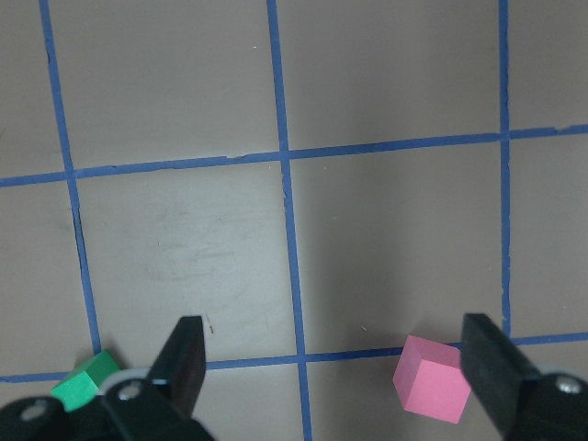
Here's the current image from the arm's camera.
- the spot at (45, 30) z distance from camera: 0.449 m
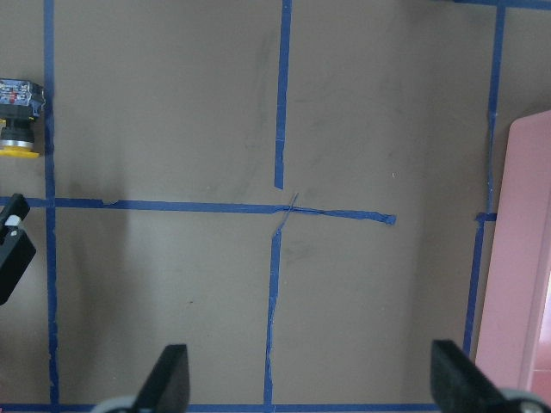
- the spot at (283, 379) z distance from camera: 0.468 m
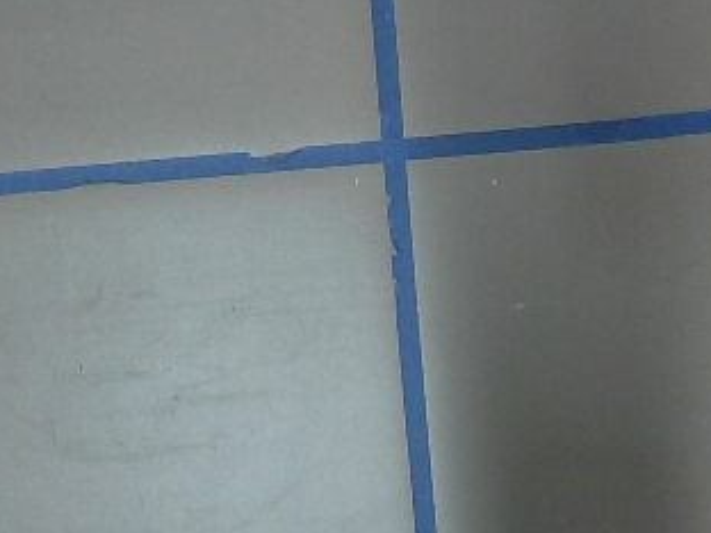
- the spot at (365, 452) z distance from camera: 0.486 m
